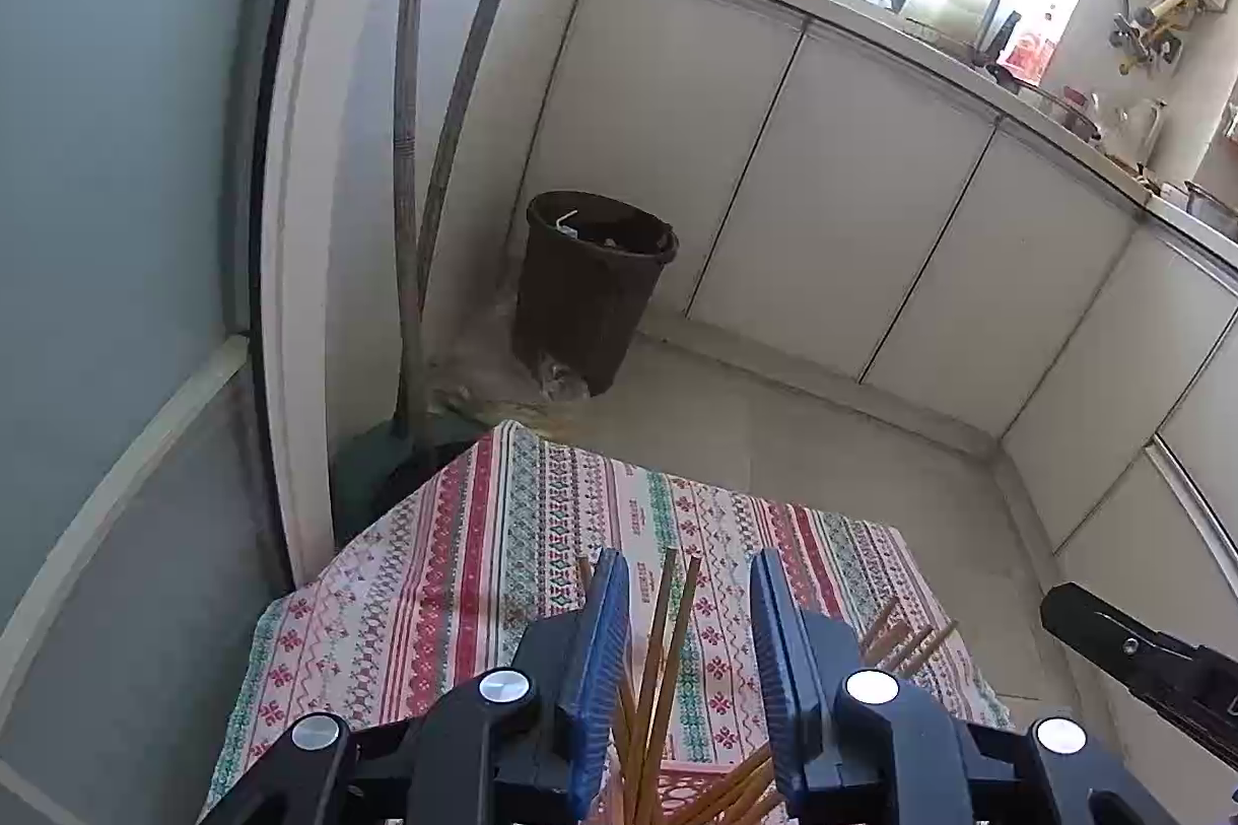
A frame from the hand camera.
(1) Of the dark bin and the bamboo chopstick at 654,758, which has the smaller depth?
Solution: bamboo chopstick
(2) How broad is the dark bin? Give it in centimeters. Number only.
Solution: 21.2
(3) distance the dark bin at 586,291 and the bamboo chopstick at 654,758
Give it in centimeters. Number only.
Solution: 78.4
